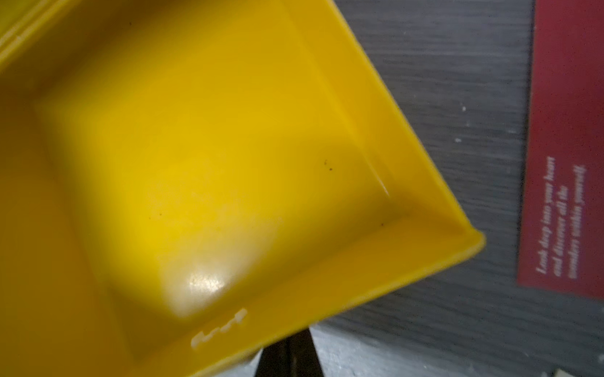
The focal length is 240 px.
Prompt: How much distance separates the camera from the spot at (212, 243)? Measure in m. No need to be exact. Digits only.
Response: 0.14

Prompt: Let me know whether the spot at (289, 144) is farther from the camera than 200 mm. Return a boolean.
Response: False

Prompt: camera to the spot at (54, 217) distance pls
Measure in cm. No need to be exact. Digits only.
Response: 15

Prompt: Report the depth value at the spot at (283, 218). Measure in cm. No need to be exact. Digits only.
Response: 13

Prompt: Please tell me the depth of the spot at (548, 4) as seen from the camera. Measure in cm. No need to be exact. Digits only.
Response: 11

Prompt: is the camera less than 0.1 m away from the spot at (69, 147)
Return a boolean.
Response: False

